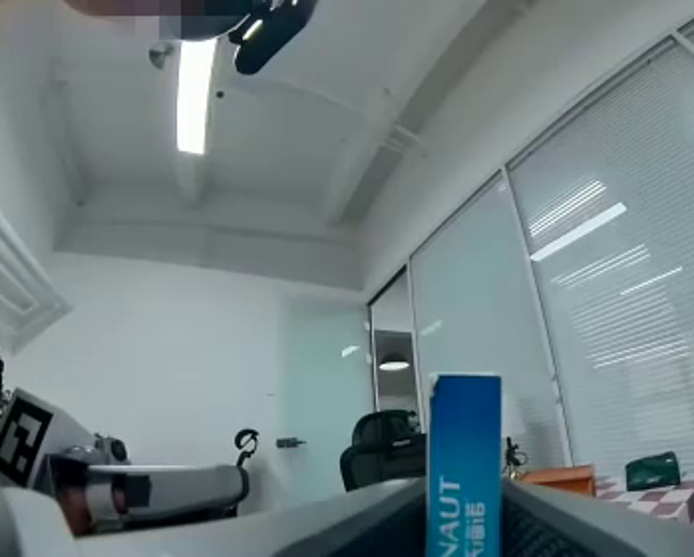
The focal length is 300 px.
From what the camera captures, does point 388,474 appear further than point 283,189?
No

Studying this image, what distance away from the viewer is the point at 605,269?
83.1cm

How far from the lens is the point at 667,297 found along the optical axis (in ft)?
1.923

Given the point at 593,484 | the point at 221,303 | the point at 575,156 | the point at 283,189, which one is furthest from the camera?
the point at 283,189

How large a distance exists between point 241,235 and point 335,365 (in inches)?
62.75

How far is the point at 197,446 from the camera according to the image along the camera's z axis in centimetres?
225.4

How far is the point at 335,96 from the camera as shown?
213.9cm

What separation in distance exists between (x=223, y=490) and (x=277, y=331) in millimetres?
2739

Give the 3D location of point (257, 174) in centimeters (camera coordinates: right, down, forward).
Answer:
(-92.8, -104.7, 317.5)

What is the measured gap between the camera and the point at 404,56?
2.022 m

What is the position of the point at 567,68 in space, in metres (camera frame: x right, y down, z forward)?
(1.010, -1.174, 1.147)

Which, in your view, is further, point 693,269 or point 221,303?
point 221,303

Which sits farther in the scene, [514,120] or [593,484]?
[514,120]

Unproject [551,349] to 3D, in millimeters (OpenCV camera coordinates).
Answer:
(825, 276, 999)

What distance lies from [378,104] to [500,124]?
1067mm

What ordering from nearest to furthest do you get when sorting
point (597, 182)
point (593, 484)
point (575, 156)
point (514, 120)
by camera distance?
point (593, 484), point (597, 182), point (575, 156), point (514, 120)

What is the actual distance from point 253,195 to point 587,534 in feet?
12.059

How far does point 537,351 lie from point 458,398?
1289 mm

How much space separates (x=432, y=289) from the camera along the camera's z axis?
1975mm

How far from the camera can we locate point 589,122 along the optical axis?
0.988m

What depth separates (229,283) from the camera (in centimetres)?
293.4

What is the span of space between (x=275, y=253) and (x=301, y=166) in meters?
0.892

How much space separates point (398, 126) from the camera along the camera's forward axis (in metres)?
2.273
